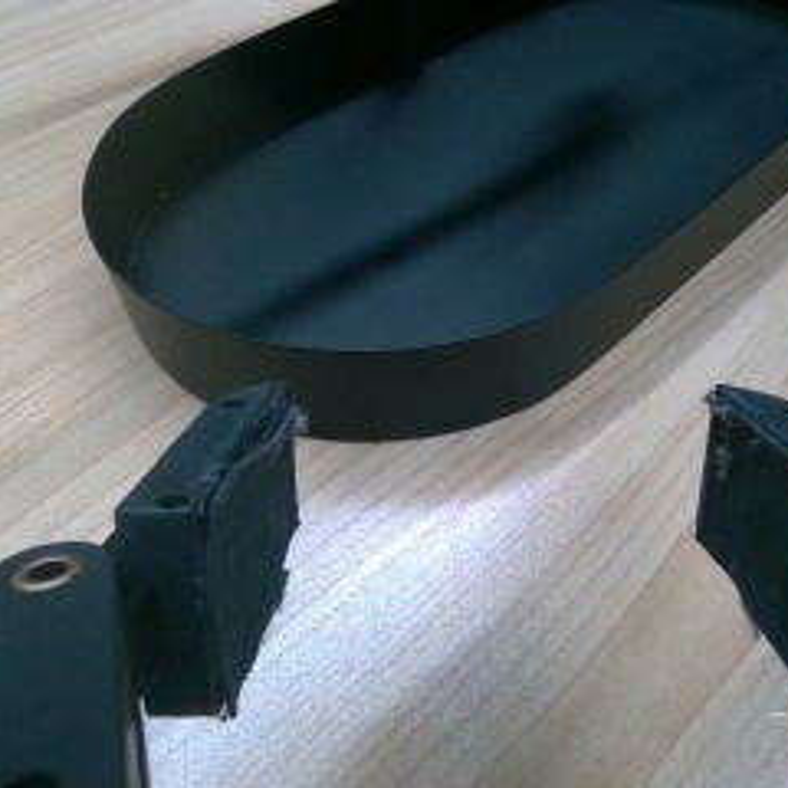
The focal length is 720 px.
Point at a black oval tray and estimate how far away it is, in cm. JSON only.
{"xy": [402, 205], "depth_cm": 21.9}
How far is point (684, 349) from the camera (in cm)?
18.1
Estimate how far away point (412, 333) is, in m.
0.185
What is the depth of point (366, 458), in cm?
16.2
